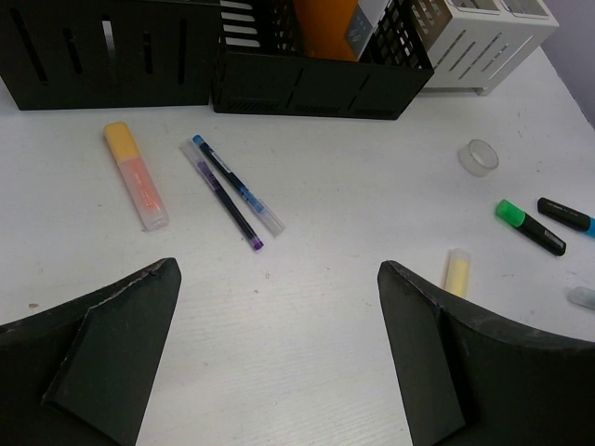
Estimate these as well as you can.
**Which is farther from the spot the photo was taken from, pixel (382, 142) or pixel (173, 82)?**
pixel (382, 142)

**Let me check the distance from pixel (274, 152) to the orange highlighter at (136, 174). [cm] Leave out the unit.**
15.5

**What's the camera's distance to the orange highlighter at (136, 174), in cm? Leave out the unit.**
35.1

**How far away does pixel (482, 432) sit from the point where this was shot, in cm? Leave out the unit.**
7.2

**How big is the depth gap between pixel (425, 28) and pixel (42, 368), in cm? Leave out the unit.**
37.8

**closer to camera: pixel (340, 333) or pixel (274, 152)?**
pixel (340, 333)

**How far off is pixel (482, 432) from pixel (382, 142), in cm? Leave out the unit.**
44.5

